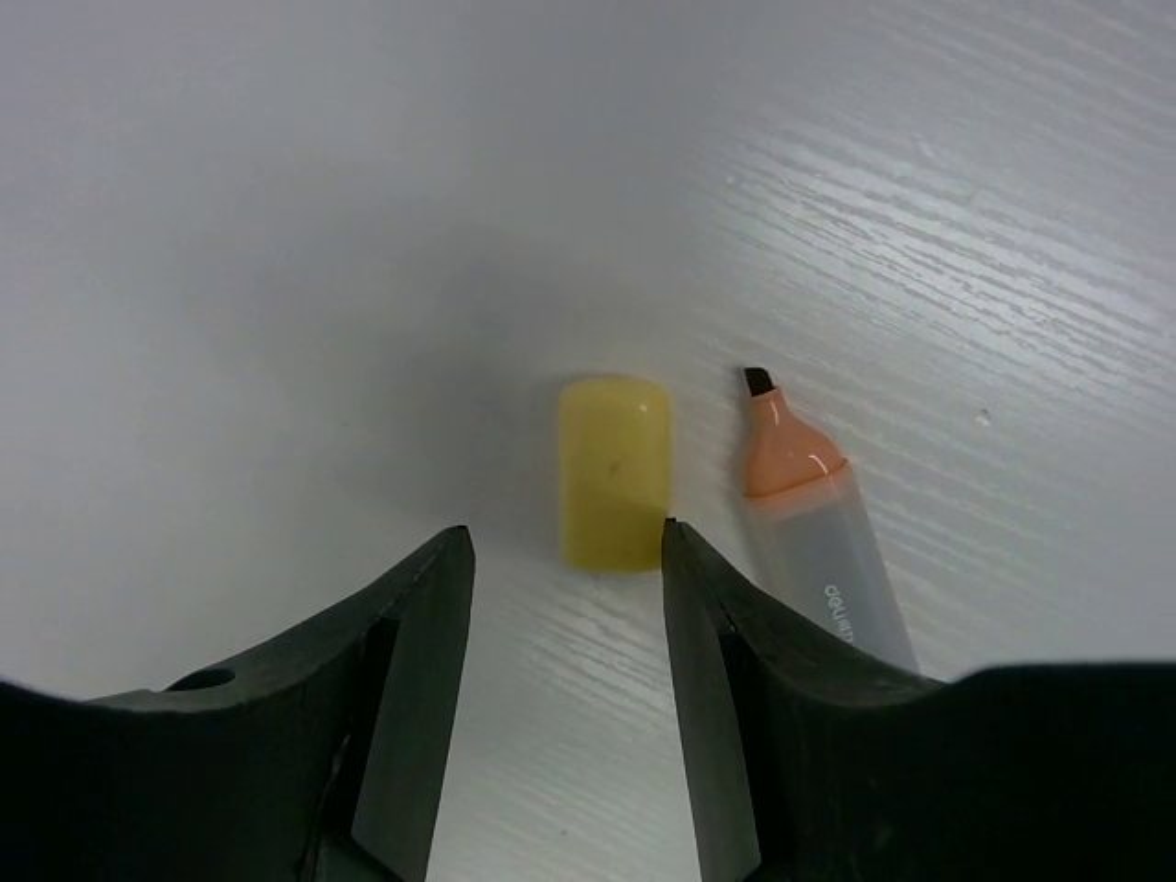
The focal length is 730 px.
The estimated length of the yellow cap is 4 cm.
In camera coordinates, the uncapped orange highlighter has a depth of 16 cm.
The range from the camera to the yellow cap is 15 cm.
